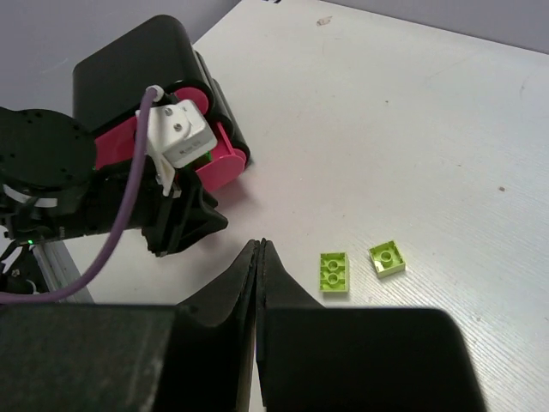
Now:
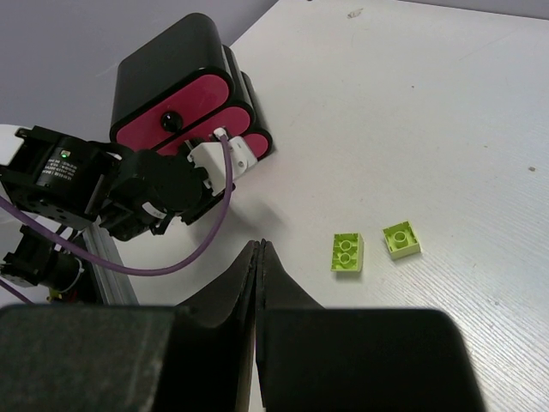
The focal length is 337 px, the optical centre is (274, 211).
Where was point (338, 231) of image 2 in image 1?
[324, 250]
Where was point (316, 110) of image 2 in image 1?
[291, 121]
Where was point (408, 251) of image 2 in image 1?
[394, 270]
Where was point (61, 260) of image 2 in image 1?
[11, 284]
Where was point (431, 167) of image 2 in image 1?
[410, 185]
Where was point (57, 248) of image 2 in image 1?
[5, 271]
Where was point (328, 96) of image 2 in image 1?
[303, 107]
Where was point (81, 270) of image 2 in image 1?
[36, 293]
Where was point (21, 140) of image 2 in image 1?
moved
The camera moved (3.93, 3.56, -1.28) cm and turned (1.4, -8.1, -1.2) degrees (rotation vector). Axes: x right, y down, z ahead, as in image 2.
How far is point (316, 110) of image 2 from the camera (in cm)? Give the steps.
In image 1: (291, 121)
Lens distortion: small
Corrected for the turn = (291, 121) rotated by (-1.4, 8.1, 1.2) degrees = (341, 129)
Parallax in x = 341 - 316 = 25 px
Pixels from centre = 341 - 274 = 67 px
Depth = (focal length * move right - pixels from centre * move ahead) / parallax = (337 * 3.93 - 67 * (-1.28)) / 25 = (1324.41 - (-85.76)) / 25 = 1410.17 / 25 = 56.4 cm
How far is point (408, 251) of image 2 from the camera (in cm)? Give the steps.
In image 1: (394, 270)
Lens distortion: small
Corrected for the turn = (394, 270) rotated by (-1.4, 8.1, 1.2) degrees = (450, 286)
Parallax in x = 450 - 408 = 42 px
Pixels from centre = 450 - 274 = 176 px
Depth = (focal length * move right - pixels from centre * move ahead) / parallax = (337 * 3.93 - 176 * (-1.28)) / 42 = (1324.41 - (-225.28)) / 42 = 1549.69 / 42 = 36.9 cm
